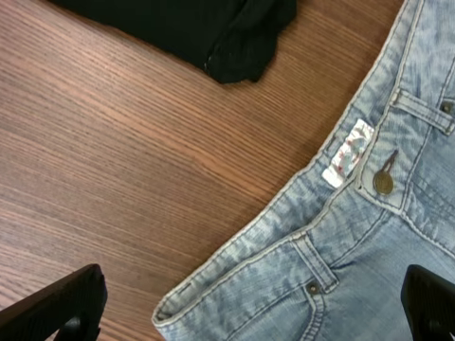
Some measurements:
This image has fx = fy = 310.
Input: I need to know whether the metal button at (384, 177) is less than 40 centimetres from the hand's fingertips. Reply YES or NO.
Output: YES
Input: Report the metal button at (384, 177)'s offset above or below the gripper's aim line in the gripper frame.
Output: 3.3 centimetres down
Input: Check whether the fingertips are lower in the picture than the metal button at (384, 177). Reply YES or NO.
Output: YES
